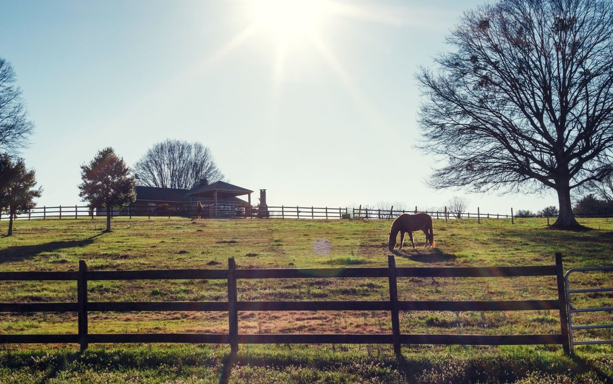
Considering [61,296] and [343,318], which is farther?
[61,296]

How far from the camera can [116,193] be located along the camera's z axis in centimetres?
3578

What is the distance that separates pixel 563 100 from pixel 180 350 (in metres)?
28.3

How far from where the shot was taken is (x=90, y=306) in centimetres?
766

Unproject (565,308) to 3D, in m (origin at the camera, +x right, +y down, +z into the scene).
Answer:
(3.89, 1.74, 7.09)

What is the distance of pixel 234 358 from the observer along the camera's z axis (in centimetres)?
705

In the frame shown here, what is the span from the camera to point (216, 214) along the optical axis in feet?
176

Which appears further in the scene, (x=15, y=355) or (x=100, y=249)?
(x=100, y=249)

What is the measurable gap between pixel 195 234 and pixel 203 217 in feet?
81.0

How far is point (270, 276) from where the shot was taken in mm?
7326

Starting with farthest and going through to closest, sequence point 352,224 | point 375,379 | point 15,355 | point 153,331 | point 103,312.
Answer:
point 352,224
point 103,312
point 153,331
point 15,355
point 375,379

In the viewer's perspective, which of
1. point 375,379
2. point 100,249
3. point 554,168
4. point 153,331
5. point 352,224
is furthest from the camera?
point 352,224

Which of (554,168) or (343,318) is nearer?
(343,318)

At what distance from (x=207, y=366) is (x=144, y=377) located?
0.89 metres

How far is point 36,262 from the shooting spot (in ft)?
64.4

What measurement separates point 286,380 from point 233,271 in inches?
77.4

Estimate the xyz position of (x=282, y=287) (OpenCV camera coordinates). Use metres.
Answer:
(-0.73, 2.89, 14.32)

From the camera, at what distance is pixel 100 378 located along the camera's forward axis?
6.21 metres

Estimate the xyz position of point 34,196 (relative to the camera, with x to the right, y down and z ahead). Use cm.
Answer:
(-1877, 31, 3261)

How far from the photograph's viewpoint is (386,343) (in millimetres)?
7523

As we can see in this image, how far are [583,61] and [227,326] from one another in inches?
1056

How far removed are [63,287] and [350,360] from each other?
472 inches

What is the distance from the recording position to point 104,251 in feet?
73.1
